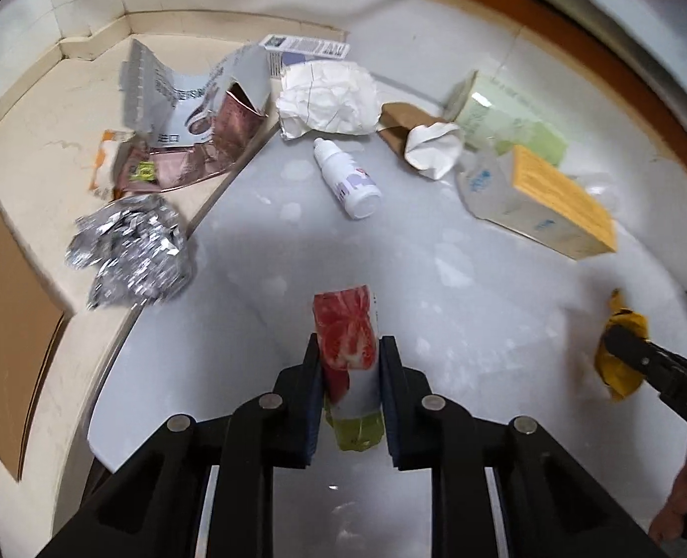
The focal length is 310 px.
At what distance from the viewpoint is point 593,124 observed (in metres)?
0.184

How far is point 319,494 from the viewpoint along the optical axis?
13.3 centimetres

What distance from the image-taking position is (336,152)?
192 millimetres

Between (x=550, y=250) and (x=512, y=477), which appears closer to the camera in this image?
(x=512, y=477)

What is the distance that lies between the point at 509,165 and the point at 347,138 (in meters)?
0.123

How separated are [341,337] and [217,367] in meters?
0.092

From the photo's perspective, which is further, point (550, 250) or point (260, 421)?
point (550, 250)

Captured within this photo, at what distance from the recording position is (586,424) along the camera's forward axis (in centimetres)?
16.0

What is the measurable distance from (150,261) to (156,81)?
13.8 centimetres

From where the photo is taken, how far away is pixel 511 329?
0.181 metres

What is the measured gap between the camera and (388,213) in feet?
0.656

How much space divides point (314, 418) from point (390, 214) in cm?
15.1

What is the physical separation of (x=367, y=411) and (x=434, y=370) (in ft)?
0.260

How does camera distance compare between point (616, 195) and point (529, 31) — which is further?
point (616, 195)

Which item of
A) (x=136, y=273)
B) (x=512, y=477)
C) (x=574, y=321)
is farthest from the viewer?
(x=574, y=321)

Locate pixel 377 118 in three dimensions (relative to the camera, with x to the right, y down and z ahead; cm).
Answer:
(2.4, -11.7, 20.0)

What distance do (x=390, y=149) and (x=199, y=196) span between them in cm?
14.6

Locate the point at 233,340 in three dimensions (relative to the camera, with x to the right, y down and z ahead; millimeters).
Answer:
(-60, 34, 158)

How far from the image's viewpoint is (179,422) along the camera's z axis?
6.8cm

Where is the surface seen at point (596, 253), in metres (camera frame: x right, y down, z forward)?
(0.199, -0.017, 0.181)

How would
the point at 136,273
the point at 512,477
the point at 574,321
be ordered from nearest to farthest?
the point at 512,477 → the point at 136,273 → the point at 574,321

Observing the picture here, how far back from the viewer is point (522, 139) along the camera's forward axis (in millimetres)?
191

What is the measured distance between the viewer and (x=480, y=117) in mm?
191
